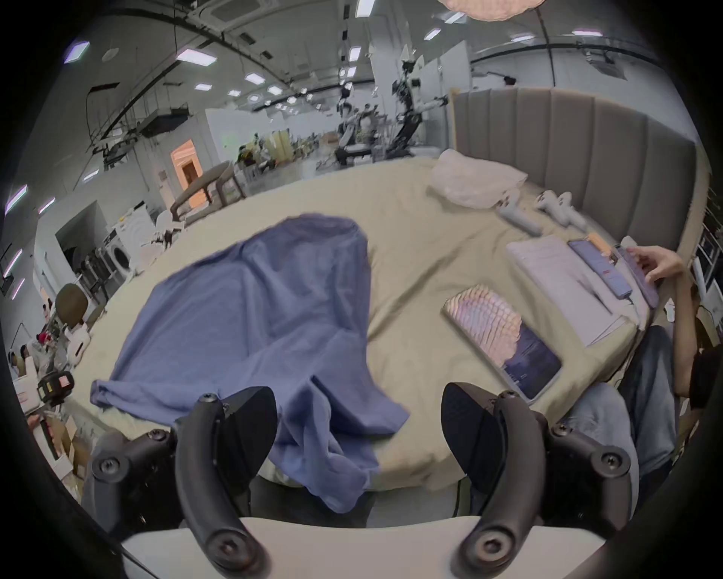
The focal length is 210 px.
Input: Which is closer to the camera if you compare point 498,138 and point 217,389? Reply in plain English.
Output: It's point 217,389.
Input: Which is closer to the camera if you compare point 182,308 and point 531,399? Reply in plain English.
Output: It's point 531,399.
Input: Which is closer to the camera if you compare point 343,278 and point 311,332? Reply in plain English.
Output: It's point 311,332.
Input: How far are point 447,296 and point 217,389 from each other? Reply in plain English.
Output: approx 30.9 centimeters
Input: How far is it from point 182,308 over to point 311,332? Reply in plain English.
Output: Approximately 32.4 centimeters.
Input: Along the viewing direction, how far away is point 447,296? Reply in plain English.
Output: It's about 25.8 centimeters away.
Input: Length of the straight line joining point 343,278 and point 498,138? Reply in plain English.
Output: I'd say 84.7 centimeters.
